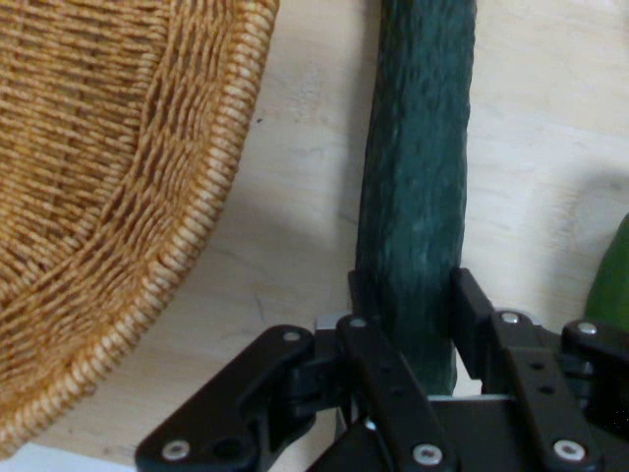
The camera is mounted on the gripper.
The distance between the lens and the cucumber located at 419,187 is 18.9 cm.
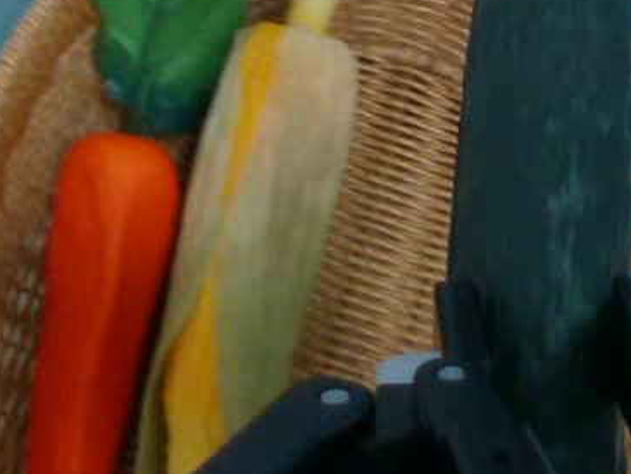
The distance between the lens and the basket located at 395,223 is 41.9 cm.
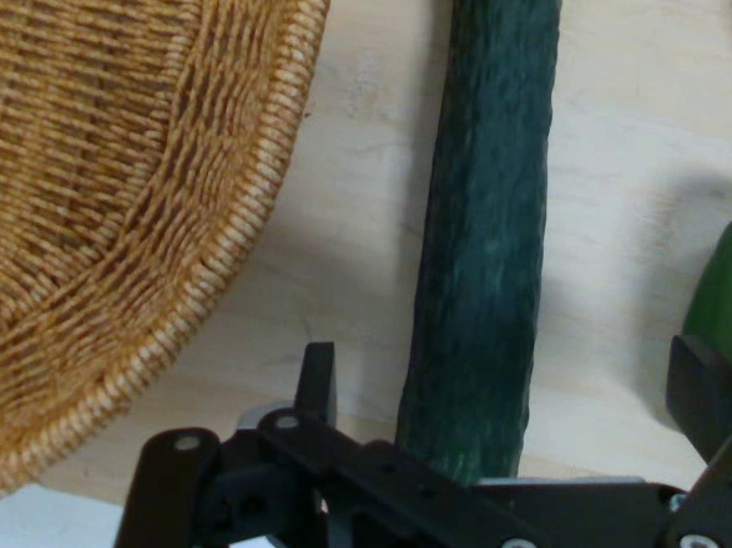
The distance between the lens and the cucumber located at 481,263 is 21.9 cm.
